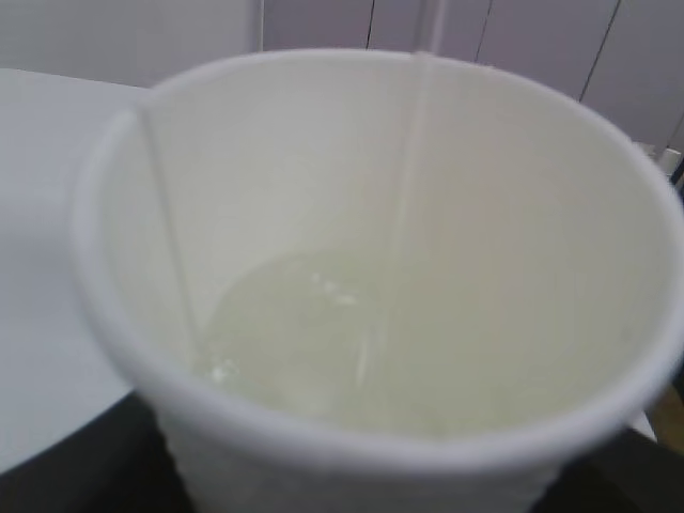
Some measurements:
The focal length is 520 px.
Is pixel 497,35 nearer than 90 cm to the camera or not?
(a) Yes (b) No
(b) No
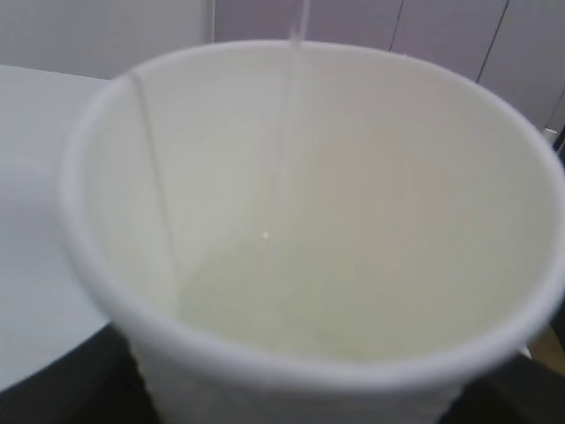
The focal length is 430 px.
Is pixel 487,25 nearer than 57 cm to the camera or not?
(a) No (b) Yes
(a) No
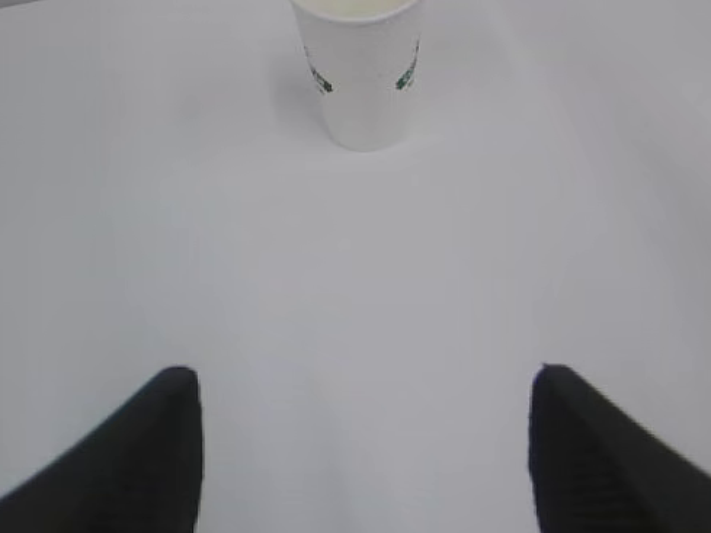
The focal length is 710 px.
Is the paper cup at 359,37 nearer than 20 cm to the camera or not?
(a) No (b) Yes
(a) No
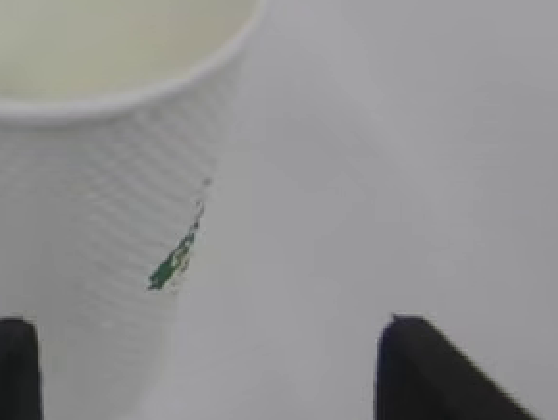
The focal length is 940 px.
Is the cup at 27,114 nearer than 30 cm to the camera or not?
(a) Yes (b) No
(a) Yes
